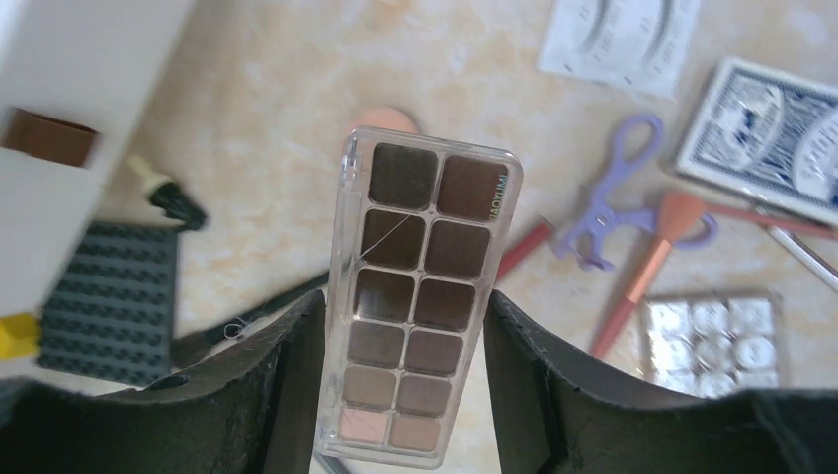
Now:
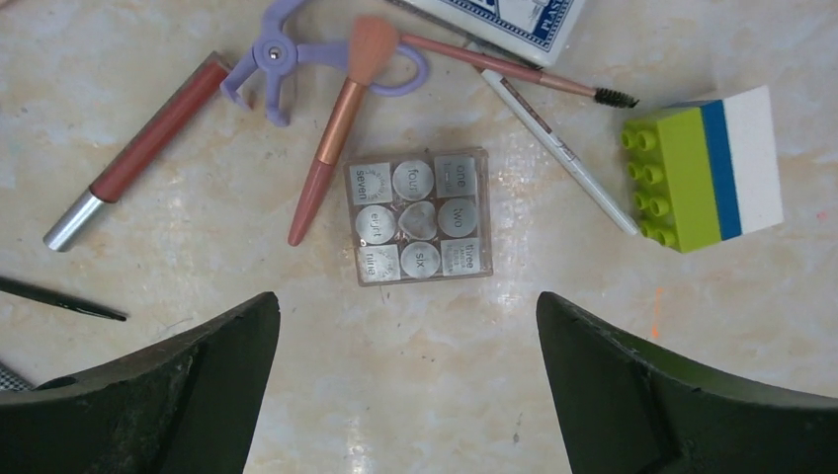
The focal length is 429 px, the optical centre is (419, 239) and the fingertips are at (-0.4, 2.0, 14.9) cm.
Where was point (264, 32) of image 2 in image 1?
[593, 205]
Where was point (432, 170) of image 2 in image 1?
[729, 311]
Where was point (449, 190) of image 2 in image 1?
[746, 328]
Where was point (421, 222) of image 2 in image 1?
[718, 355]
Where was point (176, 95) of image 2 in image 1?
[510, 247]
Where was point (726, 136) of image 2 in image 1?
out of view
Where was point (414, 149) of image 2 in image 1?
[702, 291]
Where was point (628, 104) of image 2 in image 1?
out of view
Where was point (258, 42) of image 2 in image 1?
[589, 213]
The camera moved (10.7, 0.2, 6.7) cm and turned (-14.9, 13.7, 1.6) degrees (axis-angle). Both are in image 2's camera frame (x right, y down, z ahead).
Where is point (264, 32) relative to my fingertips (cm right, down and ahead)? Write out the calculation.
Match in image 1: (593, 205)
Lens distortion: small
Corrected for the turn = (593, 205) rotated by (14.9, -13.7, -1.6) degrees = (485, 90)
Disparity in x = 485 - 264 = 221 px
Pixels from centre = 485 - 419 = 66 px
Depth = (focal length * move right - pixels from centre * move ahead) / disparity = (429 * 10.7 - 66 * 6.7) / 221 = (4590.3 - 442.2) / 221 = 4148.1 / 221 = 18.8 cm
Right of the camera ≈ -6.9 cm
Down from the camera ≈ -9.2 cm
From the fingertips = (right, down, depth) - fingertips = (-6.9, -9.2, 18.8) - (-0.4, 2.0, 14.9) = (-6.5, -11.2, 3.9) cm
Between the fingers? no
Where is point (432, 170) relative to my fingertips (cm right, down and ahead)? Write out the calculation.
Match in image 1: (729, 311)
Lens distortion: small
Corrected for the turn = (729, 311) rotated by (14.9, -13.7, -1.6) degrees = (592, 190)
Disparity in x = 592 - 432 = 160 px
Pixels from centre = 592 - 419 = 173 px
Depth = (focal length * move right - pixels from centre * move ahead) / disparity = (429 * 10.7 - 173 * 6.7) / 160 = (4590.3 - 1159.1) / 160 = 3431.2 / 160 = 21.4 cm
Right of the camera = (x - centre x) * depth / focal length = (432 - 419) * 21.4 / 429 = 0.6 cm
Down from the camera = (y - centre y) * depth / focal length = (170 - 239) * 21.4 / 429 = -3.4 cm
From the fingertips = (right, down, depth) - fingertips = (0.6, -3.4, 21.4) - (-0.4, 2.0, 14.9) = (1.0, -5.4, 6.5) cm
Between the fingers? no
